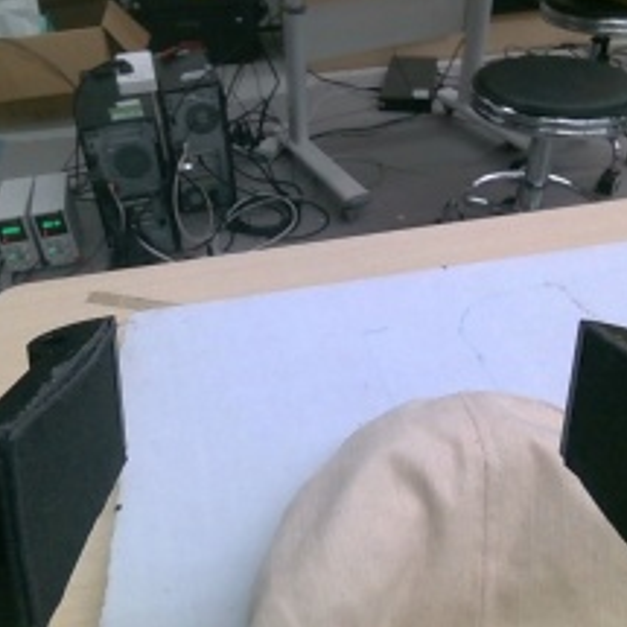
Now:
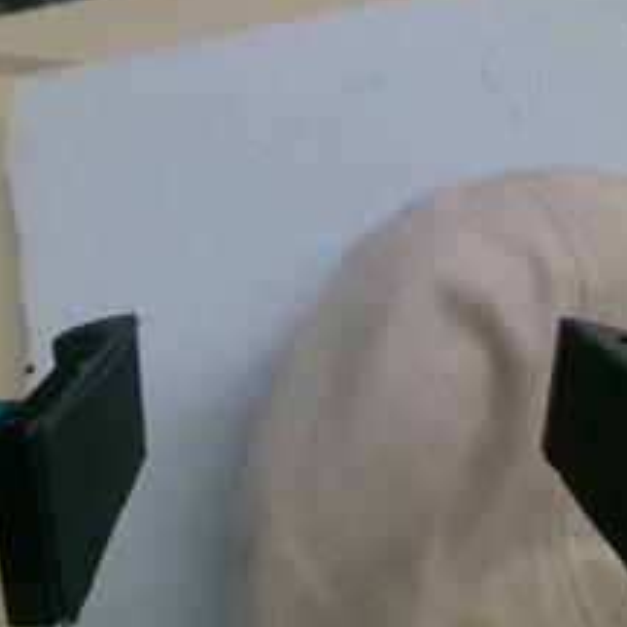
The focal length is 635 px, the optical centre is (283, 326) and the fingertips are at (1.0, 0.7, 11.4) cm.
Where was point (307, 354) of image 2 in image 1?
[307, 496]
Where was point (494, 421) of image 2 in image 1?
[426, 549]
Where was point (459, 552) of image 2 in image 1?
out of view
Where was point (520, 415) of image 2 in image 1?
[444, 546]
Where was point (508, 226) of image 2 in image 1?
[444, 423]
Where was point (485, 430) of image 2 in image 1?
[419, 554]
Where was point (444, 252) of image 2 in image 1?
[399, 436]
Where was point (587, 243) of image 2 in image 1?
[491, 437]
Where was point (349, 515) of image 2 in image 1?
[318, 585]
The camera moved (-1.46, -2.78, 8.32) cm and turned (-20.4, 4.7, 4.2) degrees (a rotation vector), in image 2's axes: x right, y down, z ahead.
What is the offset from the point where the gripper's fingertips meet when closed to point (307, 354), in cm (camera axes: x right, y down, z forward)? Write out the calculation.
Match in image 1: (307, 496)
Lens distortion: small
Corrected for the turn = (307, 496) rotated by (20.4, -4.7, -4.2) degrees = (258, 266)
Disparity in y = 266 - 354 = -88 px
Pixels from centre = 266 - 326 = -60 px
Depth = (focal length · move down - pixels from centre · move ahead) / disparity = (635 · (-2.78) - (-60) · 8.32) / (-88) = (-1765.3 - (-499.2)) / (-88) = -1266.1 / (-88) = 14.4 cm
Right of the camera = (x - centre x) · depth / focal length = (307 - 283) · 14.4 / 635 = 0.5 cm
Down from the camera = (y - centre y) · depth / focal length = (354 - 326) · 14.4 / 635 = 0.6 cm
Offset = (right, down, depth) - fingertips = (0.5, 0.6, 14.4) - (1.0, 0.7, 11.4) = (-0.5, -0.1, 3.0) cm
Would closing now pinch that exact spot? no
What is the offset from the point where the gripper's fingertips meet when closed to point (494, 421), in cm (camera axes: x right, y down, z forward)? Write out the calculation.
Match in image 1: (426, 549)
Lens distortion: small
Corrected for the turn = (426, 549) rotated by (20.4, -4.7, -4.2) degrees = (372, 305)
Disparity in x = 372 - 494 = -122 px
Pixels from centre = 372 - 283 = 89 px
Depth = (focal length · move right - pixels from centre · move ahead) / disparity = (635 · (-1.46) - 89 · 8.32) / (-122) = (-927.1 - 740.48) / (-122) = -1667.58 / (-122) = 13.7 cm
Right of the camera = (x - centre x) · depth / focal length = (494 - 283) · 13.7 / 635 = 4.6 cm
Down from the camera = (y - centre y) · depth / focal length = (421 - 326) · 13.7 / 635 = 2.0 cm
Offset = (right, down, depth) - fingertips = (4.6, 2.0, 13.7) - (1.0, 0.7, 11.4) = (3.6, 1.3, 2.3) cm
Would closing now pinch that exact spot? no
